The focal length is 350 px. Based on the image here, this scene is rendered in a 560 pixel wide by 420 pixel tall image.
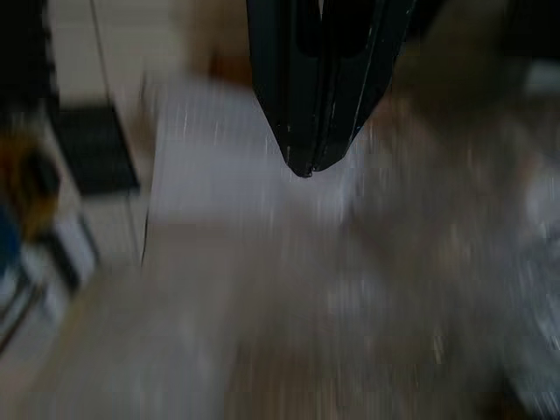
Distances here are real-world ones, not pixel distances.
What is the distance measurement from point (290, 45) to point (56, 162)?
2.682 ft

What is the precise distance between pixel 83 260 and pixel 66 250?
45 mm

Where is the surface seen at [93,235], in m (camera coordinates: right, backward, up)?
(-0.453, -0.828, -0.052)

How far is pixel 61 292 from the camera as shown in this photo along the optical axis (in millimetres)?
787

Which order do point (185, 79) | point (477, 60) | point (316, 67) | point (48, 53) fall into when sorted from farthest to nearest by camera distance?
point (477, 60) > point (48, 53) > point (185, 79) > point (316, 67)

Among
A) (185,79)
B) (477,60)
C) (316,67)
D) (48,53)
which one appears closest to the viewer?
(316,67)

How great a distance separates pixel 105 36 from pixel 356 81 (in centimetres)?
69.0

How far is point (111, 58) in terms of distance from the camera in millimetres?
625

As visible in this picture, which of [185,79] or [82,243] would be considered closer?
[185,79]

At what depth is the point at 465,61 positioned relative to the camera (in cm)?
82.6

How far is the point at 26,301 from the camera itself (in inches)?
28.56

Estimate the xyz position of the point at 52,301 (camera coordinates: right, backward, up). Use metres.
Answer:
(-0.521, -0.780, -0.199)

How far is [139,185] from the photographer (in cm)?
77.4

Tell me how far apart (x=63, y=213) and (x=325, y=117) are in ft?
2.860

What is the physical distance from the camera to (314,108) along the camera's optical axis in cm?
7.4

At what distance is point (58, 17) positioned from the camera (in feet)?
1.919

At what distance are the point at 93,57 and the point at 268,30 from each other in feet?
2.283

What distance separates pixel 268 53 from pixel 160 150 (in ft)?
1.074

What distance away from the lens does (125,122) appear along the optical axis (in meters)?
0.694

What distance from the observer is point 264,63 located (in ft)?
0.228

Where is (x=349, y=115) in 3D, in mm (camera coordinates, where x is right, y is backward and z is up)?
(15, -78, 22)
